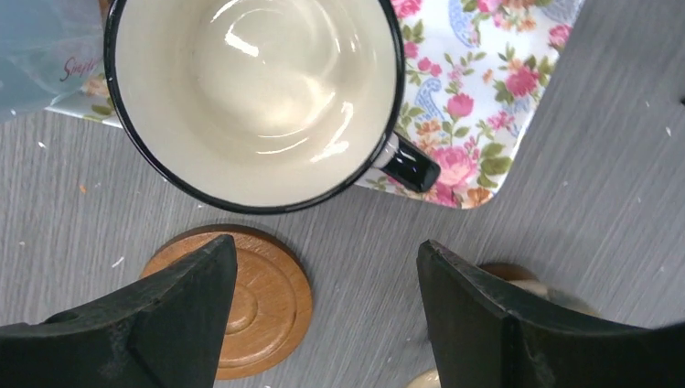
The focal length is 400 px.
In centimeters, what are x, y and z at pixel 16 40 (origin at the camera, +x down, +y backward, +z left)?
(-4.1, -10.4, 8.8)

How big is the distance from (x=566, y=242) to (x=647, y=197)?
6.4 cm

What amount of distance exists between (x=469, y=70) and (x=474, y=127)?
0.03 metres

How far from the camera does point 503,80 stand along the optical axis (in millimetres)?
232

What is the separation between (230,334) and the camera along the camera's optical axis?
254 millimetres

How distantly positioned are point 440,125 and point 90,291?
0.769 ft

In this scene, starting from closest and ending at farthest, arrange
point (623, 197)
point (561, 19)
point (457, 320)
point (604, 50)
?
point (457, 320) → point (561, 19) → point (604, 50) → point (623, 197)

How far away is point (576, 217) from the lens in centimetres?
27.7

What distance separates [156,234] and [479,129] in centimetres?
20.3

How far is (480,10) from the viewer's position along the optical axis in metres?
0.22

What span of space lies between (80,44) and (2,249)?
5.88 inches

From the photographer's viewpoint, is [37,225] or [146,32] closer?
[146,32]

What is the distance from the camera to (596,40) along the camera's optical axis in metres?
0.24

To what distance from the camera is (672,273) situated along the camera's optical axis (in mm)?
309

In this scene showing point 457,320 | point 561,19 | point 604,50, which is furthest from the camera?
point 604,50

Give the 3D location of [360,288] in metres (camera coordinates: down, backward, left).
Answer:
(0.064, -0.267, -0.012)

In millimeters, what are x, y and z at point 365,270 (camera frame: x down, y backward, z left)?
(51, -263, -15)

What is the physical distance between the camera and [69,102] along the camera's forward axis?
0.19 metres

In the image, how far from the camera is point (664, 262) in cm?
30.4

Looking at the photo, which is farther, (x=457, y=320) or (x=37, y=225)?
(x=37, y=225)

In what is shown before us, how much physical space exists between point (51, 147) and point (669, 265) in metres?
0.43

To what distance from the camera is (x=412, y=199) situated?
0.825 feet
